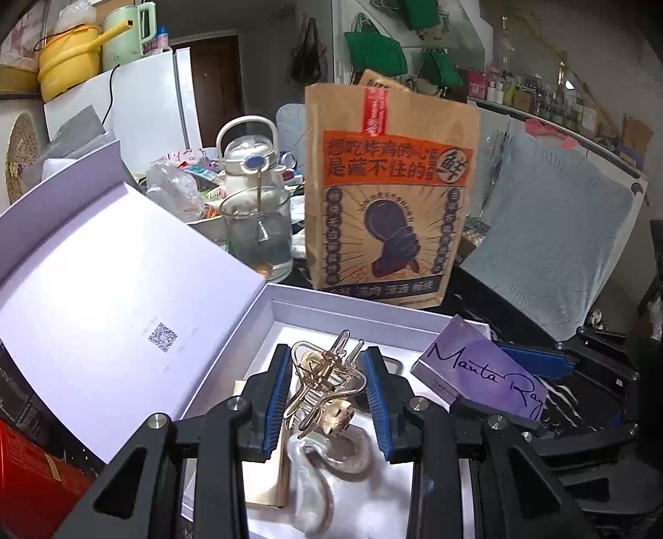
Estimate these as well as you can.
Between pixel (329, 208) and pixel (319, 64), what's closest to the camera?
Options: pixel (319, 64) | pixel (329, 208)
pixel (329, 208)
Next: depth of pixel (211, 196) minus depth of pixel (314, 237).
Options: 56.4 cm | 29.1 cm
29.1 cm
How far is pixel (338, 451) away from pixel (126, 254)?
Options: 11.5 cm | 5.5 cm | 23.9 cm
23.9 cm
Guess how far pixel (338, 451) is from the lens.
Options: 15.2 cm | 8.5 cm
15.2 cm
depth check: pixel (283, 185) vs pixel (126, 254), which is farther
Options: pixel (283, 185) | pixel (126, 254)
pixel (283, 185)
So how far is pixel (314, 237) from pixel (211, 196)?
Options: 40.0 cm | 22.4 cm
40.0 cm
